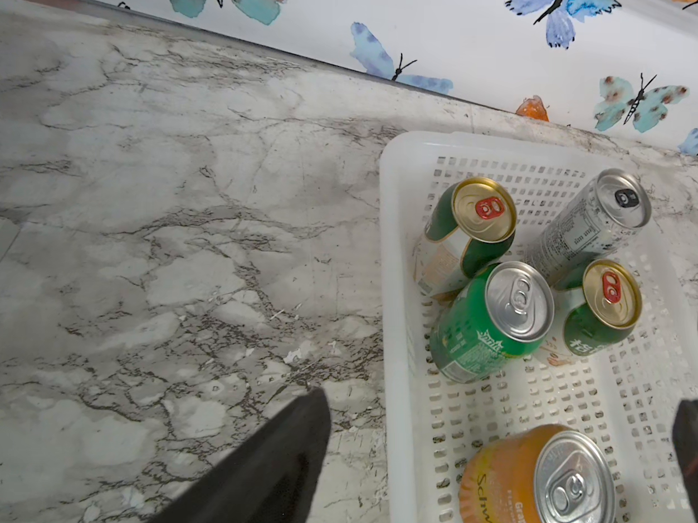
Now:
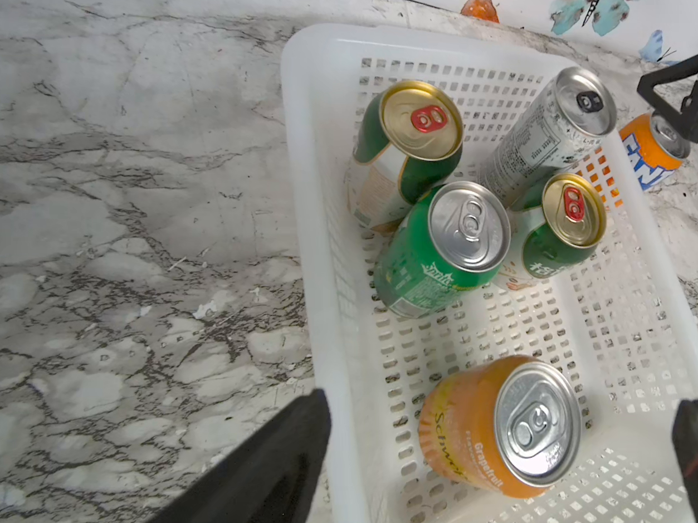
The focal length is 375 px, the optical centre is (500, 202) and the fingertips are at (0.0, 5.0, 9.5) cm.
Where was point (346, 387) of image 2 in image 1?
[410, 437]
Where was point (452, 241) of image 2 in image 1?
[503, 312]
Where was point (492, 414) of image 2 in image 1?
[532, 476]
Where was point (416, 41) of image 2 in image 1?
[482, 143]
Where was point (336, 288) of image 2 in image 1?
[407, 344]
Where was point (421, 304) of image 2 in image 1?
[471, 368]
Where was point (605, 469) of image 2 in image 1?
out of view
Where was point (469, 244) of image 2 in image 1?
[517, 316]
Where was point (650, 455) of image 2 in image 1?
out of view
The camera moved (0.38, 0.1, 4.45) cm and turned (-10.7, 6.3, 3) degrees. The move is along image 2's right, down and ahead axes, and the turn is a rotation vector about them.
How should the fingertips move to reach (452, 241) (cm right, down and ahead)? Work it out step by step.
In image 1: (503, 312)
Lens distortion: small
Corrected for the turn = (503, 312) rotated by (10.7, -6.3, -3) degrees = (466, 240)
Parallax in x = 466 - 452 = 14 px
Pixels from centre = 466 - 500 = -34 px
Depth = (focal length * move right - pixels from centre * move ahead) / parallax = (375 * 0.38 - (-34) * 4.45) / 14 = (142.5 - (-151.3)) / 14 = 293.8 / 14 = 21.0 cm
Right of the camera ~ -2.7 cm
Down from the camera ~ 2.0 cm
Offset = (right, down, depth) - fingertips = (-2.7, 2.0, 21.0) - (0.0, 5.0, 9.5) = (-2.7, -3.0, 11.5) cm
Between the fingers? no
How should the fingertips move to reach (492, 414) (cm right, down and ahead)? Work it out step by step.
In image 1: (532, 476)
Lens distortion: small, but non-square pixels can throw off triangulation
Depth ~ 18.7 cm
Right of the camera ~ -0.4 cm
Down from the camera ~ 9.9 cm
Offset = (right, down, depth) - fingertips = (-0.4, 9.9, 18.7) - (0.0, 5.0, 9.5) = (-0.4, 4.9, 9.2) cm
Between the fingers? no
